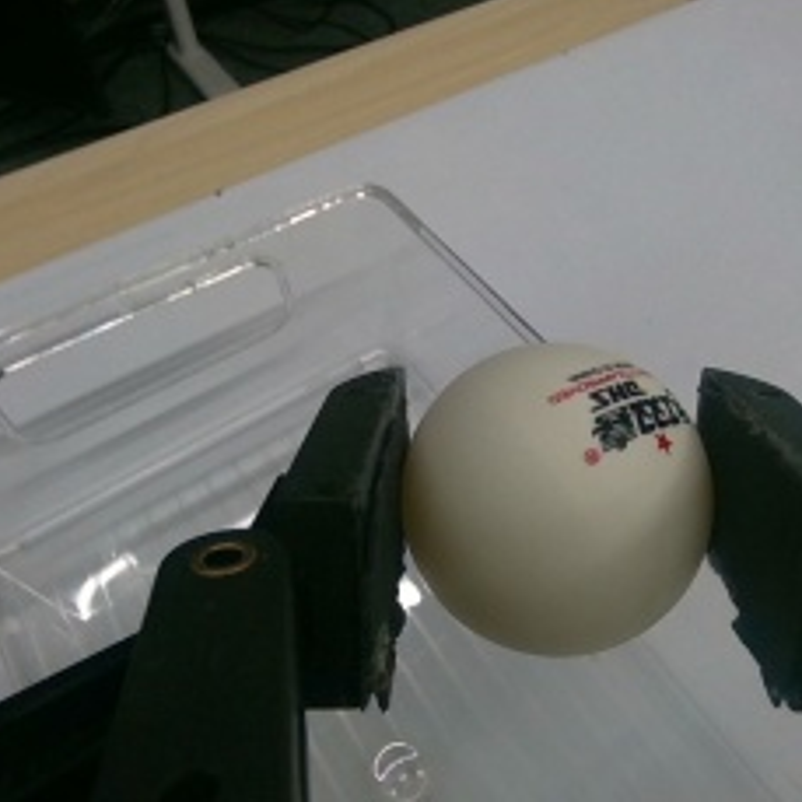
width of the white ping-pong ball in scene (centimetres): 3.3
